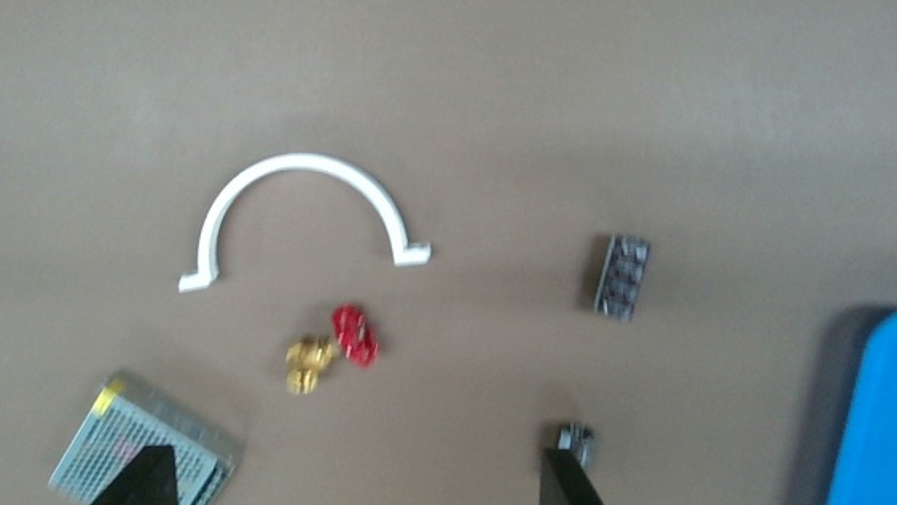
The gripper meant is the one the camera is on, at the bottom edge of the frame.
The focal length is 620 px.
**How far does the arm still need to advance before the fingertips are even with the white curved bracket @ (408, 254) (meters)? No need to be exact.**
0.32 metres

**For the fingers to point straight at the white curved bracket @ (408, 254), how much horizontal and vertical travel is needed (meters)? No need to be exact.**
right by 0.02 metres, then up by 0.03 metres

